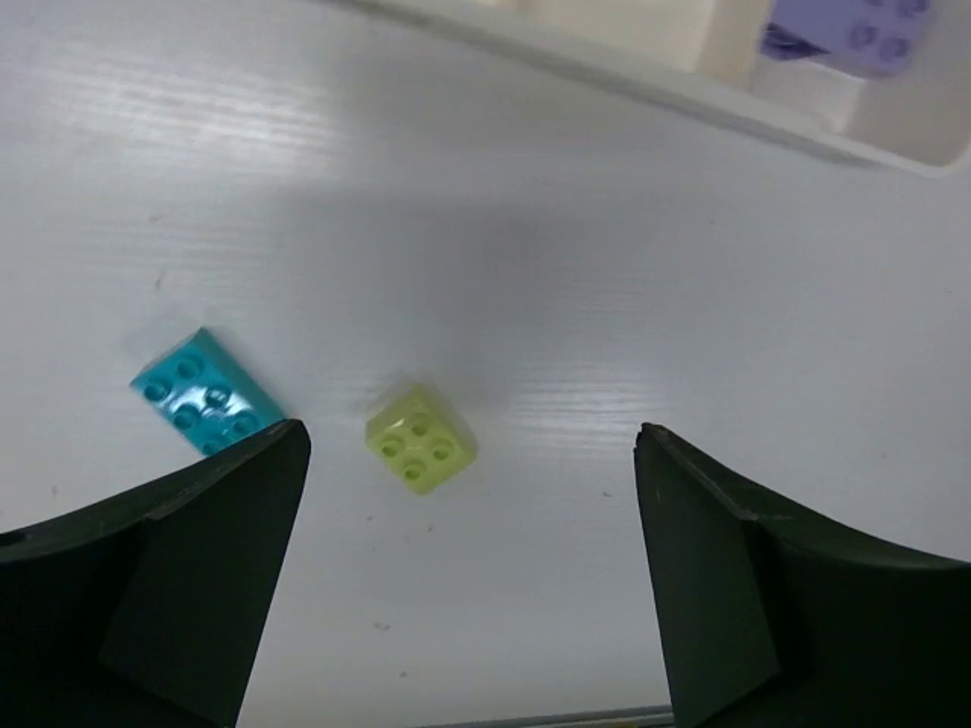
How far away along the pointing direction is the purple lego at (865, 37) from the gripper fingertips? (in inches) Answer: 6.5 in more.
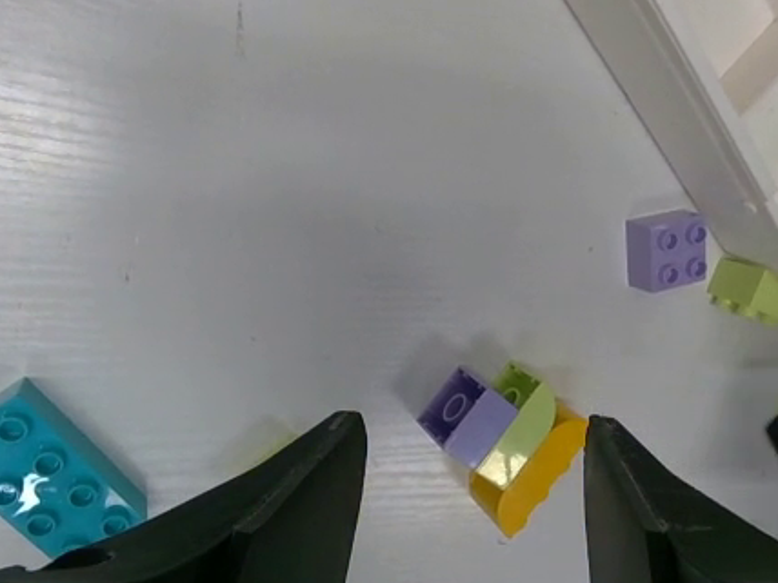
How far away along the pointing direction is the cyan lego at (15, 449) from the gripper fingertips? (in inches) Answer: 1.5 in more.
